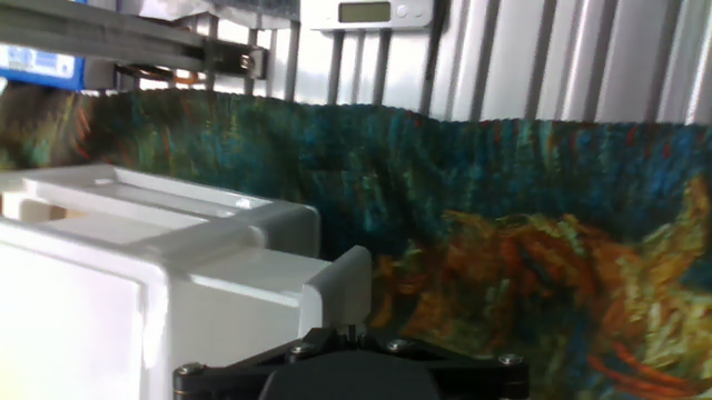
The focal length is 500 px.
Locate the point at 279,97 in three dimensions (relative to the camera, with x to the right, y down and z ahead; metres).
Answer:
(-0.068, -0.084, 0.432)

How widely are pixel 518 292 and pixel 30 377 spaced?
338mm

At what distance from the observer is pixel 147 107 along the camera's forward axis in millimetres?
475

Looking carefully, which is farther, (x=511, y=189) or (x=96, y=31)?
(x=511, y=189)

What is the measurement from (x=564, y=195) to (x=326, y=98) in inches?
7.93

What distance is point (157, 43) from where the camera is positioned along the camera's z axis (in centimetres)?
36.5

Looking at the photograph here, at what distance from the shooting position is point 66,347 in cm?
30.0

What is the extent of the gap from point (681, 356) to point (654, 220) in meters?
0.099

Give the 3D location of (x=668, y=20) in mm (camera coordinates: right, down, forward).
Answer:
(208, -118, 340)

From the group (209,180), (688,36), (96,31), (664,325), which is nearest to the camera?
(96,31)

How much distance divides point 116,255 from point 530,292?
0.288 metres

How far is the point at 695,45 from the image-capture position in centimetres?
33.6

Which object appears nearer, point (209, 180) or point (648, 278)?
point (648, 278)

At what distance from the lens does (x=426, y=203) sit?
398mm

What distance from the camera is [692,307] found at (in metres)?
0.353

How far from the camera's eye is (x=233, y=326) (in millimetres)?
261

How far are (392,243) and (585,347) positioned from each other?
16.4 centimetres

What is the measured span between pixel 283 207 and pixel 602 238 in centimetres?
24.6

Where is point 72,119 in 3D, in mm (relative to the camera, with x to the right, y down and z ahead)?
(-284, -75, 501)

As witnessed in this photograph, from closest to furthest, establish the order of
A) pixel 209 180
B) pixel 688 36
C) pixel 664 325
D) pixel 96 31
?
pixel 96 31
pixel 688 36
pixel 664 325
pixel 209 180

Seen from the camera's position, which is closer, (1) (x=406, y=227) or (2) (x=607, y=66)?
(2) (x=607, y=66)

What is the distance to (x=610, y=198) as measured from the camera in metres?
0.361

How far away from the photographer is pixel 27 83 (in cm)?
50.0
